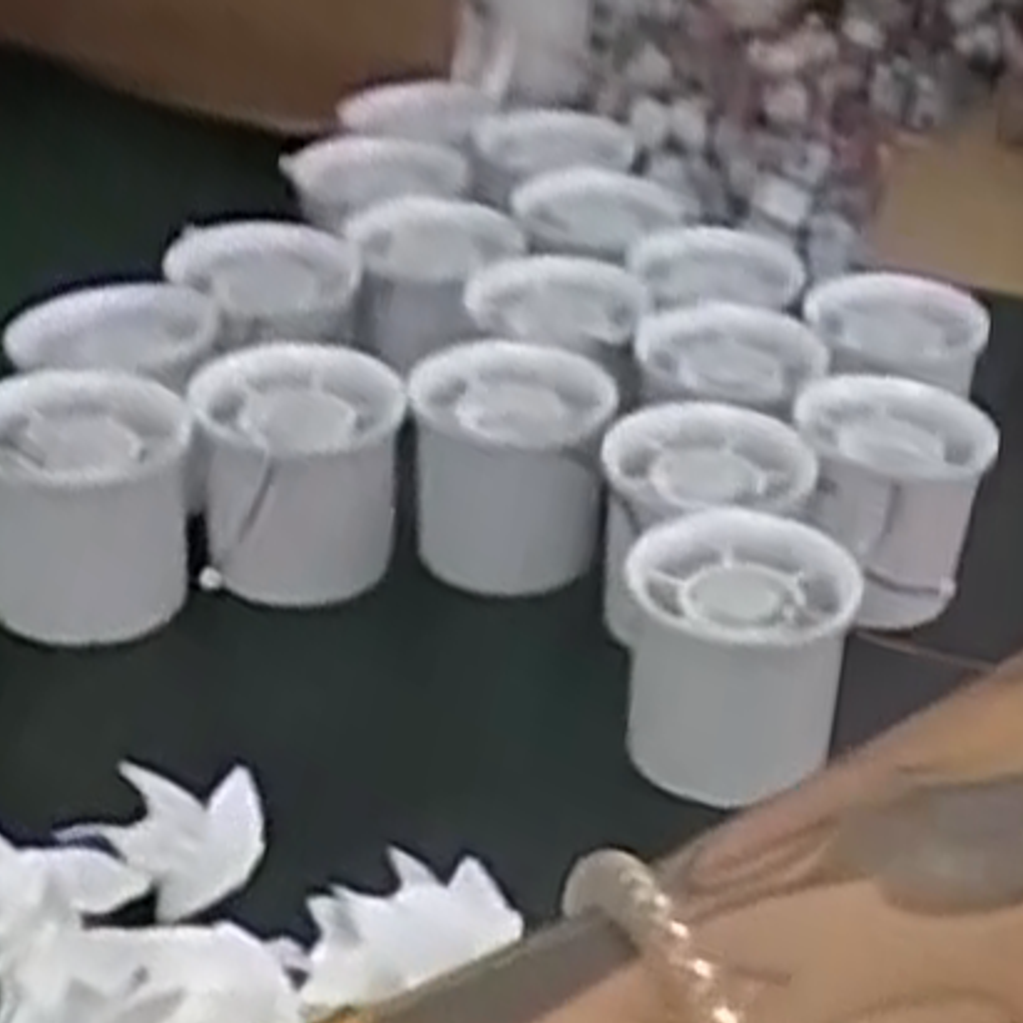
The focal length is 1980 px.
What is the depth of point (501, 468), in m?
0.542
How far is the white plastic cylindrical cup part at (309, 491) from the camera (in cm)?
54.8
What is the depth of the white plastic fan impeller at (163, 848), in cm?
44.6
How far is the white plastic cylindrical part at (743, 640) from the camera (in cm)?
49.8
